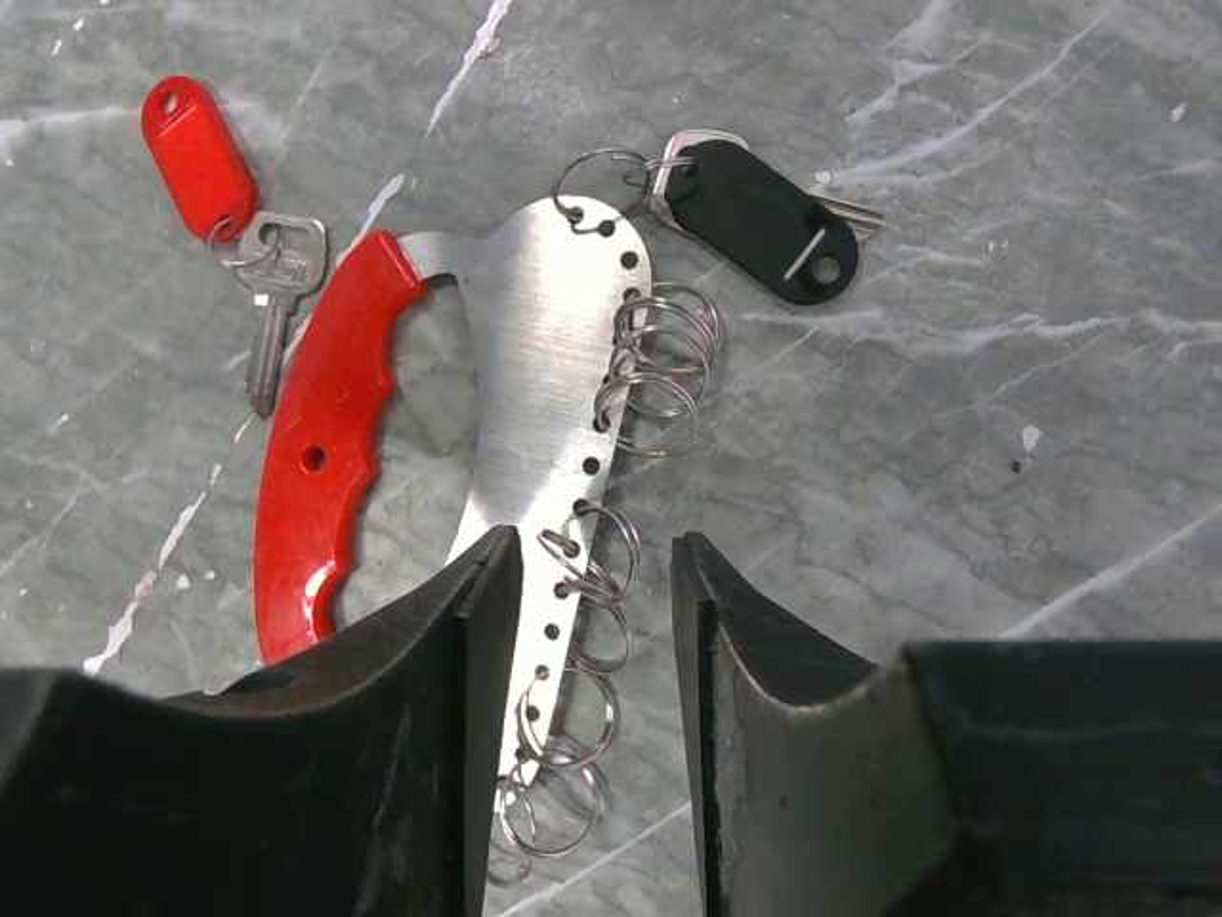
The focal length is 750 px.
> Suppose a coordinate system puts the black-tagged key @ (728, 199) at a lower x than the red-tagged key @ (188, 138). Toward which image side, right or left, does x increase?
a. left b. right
a
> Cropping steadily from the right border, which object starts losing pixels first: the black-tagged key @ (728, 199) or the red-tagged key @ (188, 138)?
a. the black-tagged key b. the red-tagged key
a
